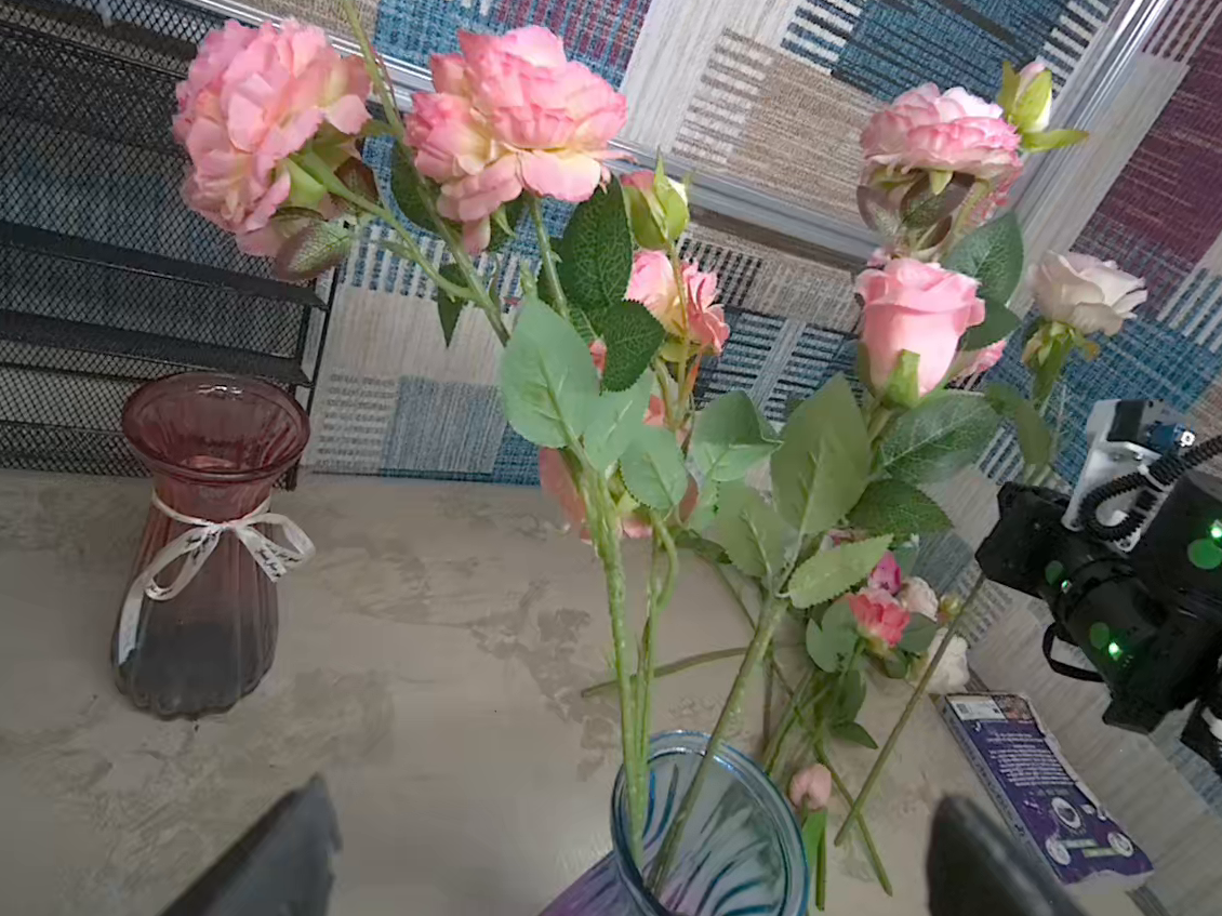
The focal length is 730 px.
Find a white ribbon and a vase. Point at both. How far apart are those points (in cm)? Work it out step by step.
White ribbon: pixel (278, 557), depth ≈ 45.9 cm
Vase: pixel (213, 430), depth ≈ 46.6 cm
Difference across the image ≈ 8.7 cm
Depth difference = 46.6 − 45.9 = 0.7 cm
Total distance = √(difference across the image² + depth difference²) = √(8.7² + 0.7²) = 8.7 cm
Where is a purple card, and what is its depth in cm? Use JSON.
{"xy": [1043, 800], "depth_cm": 74.3}
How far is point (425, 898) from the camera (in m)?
0.477
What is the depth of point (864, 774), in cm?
70.7
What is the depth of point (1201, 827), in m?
0.716
